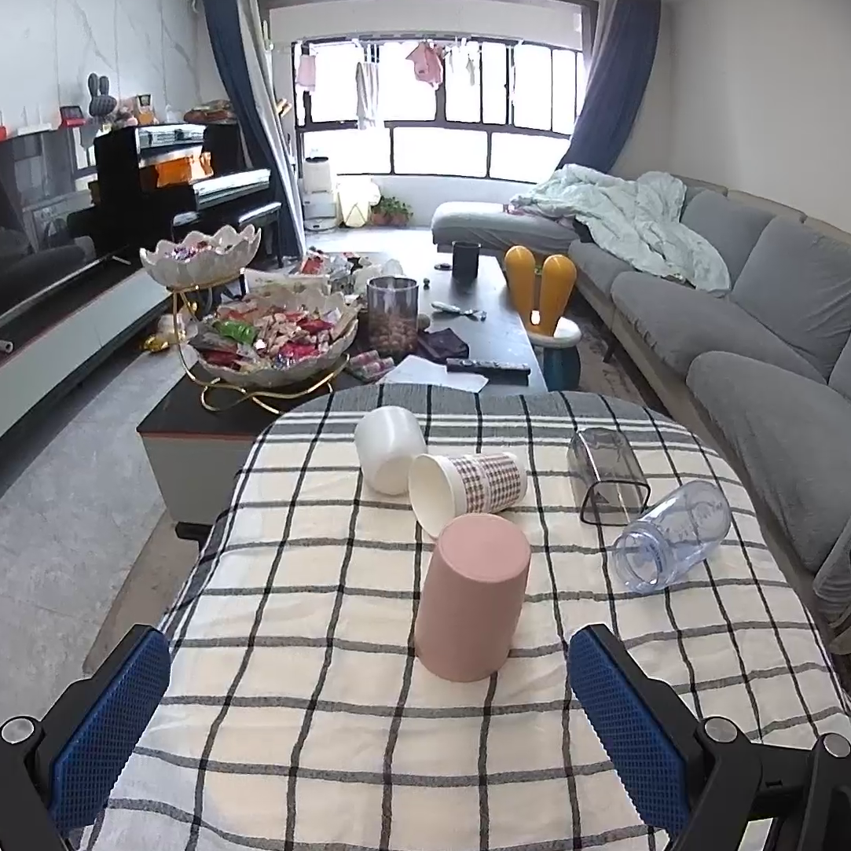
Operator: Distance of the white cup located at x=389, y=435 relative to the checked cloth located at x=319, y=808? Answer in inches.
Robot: 13
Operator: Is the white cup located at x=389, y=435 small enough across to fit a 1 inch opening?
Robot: No
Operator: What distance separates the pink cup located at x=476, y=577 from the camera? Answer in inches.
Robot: 11
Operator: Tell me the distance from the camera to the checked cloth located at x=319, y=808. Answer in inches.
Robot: 10
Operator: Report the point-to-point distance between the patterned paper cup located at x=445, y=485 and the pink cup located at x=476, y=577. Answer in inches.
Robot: 5
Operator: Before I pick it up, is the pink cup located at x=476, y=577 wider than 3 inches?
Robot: No
